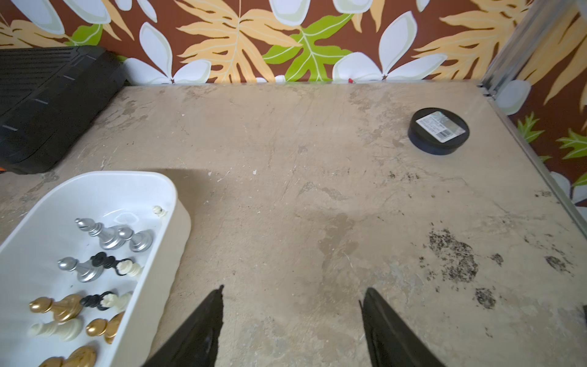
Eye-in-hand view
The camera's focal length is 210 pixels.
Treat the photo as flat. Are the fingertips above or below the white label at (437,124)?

Below.

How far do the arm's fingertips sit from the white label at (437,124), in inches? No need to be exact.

14 inches.

